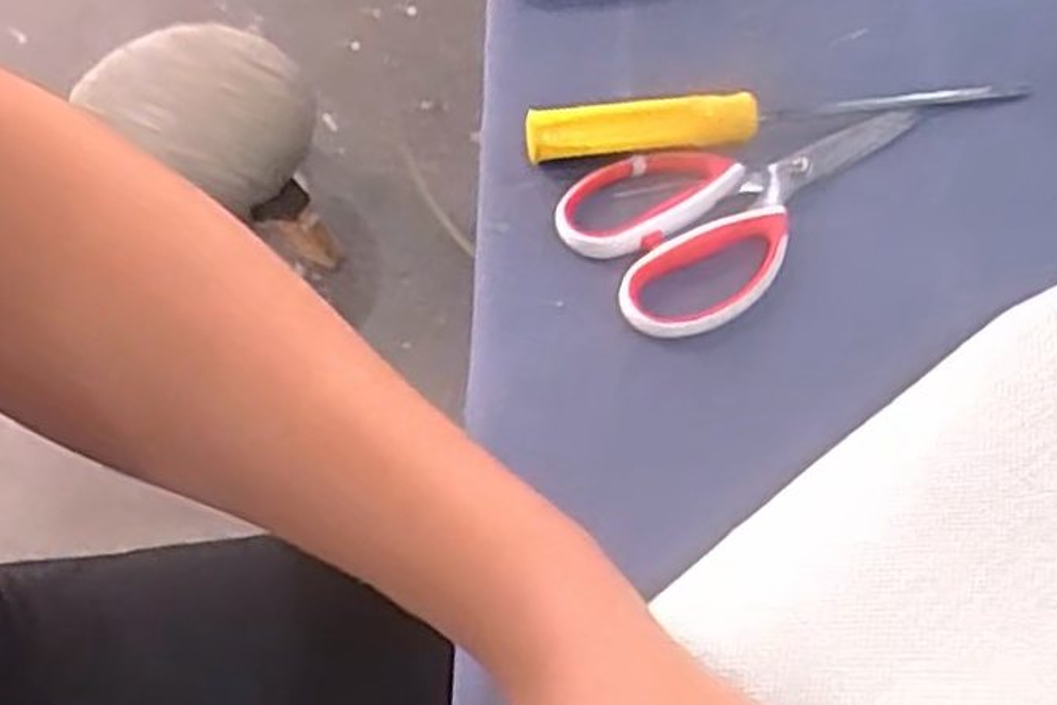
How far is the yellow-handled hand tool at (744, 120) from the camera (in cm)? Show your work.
Edges: (522, 137), (1031, 91)
Physical size across the line of sight ~ 24.7 cm
Size in the image = sqrt((1031 - 522)**2 + (137 - 91)**2) = 511 px
Focal length ~ 1040 px
Depth = focal length * physical size / size in the image = 1040 * 24.7 / 511 = 50.3 cm
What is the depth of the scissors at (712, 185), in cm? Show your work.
Edges: (566, 192), (903, 134)
Physical size across the line of sight ~ 16.3 cm
Size in the image = sqrt((903 - 566)**2 + (192 - 134)**2) = 342 px
Depth = focal length * physical size / size in the image = 1040 * 16.3 / 342 = 49.6 cm
